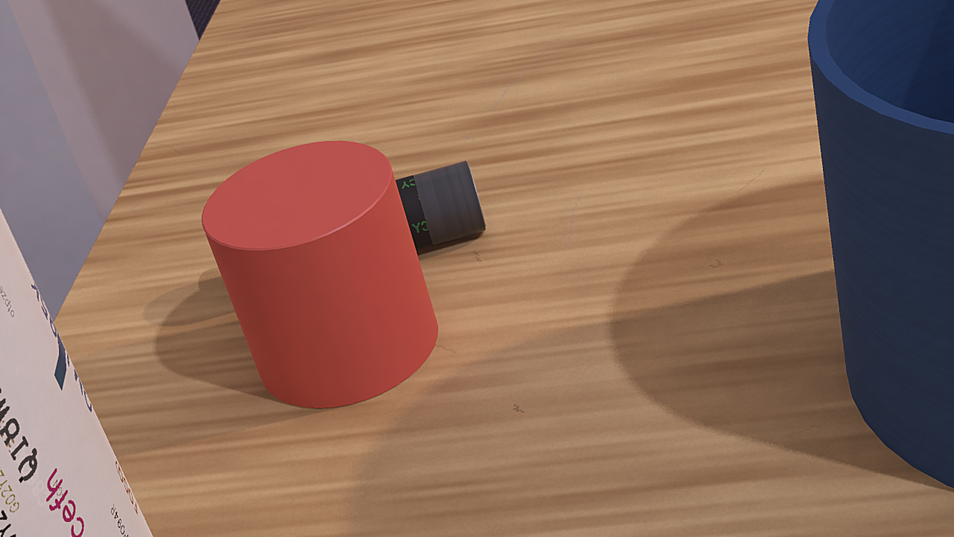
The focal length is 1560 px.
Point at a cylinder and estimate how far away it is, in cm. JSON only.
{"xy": [323, 273], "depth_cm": 33.0}
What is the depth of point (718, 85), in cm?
43.0
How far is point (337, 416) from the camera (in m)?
0.347
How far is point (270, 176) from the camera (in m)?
0.351
